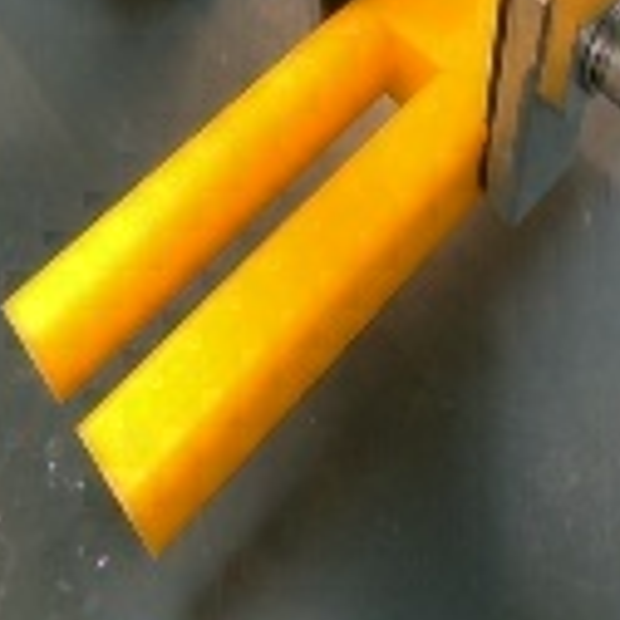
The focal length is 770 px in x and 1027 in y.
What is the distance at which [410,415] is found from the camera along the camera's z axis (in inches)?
6.43

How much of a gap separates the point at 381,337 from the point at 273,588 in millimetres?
47

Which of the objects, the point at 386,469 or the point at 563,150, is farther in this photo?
the point at 386,469

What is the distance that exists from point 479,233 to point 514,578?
0.062 meters

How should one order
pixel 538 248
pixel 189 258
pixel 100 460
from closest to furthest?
pixel 100 460 → pixel 189 258 → pixel 538 248

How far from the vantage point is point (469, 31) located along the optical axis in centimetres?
13.7

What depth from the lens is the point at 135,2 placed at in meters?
0.222

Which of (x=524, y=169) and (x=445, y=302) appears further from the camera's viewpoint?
(x=445, y=302)

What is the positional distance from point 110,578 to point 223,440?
0.056 meters

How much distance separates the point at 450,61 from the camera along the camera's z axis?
0.134m

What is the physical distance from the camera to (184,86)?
0.679 feet

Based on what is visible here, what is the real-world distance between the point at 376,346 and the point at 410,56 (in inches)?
2.07

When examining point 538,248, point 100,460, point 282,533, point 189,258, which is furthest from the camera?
point 538,248

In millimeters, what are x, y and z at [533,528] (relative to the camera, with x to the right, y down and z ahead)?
(44, 33, 152)

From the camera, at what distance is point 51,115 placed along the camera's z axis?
0.206 metres

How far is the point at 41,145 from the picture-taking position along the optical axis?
20.2 cm

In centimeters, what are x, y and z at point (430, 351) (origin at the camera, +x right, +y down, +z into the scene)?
(2.7, 0.7, 16.9)

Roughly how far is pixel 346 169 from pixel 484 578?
0.217 feet

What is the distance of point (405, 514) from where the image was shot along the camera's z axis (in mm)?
155

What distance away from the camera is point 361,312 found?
0.403 feet

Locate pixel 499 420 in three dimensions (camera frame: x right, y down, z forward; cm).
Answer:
(4.0, 1.7, 16.1)

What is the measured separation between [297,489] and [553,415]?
55 millimetres

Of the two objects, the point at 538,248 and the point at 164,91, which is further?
the point at 164,91
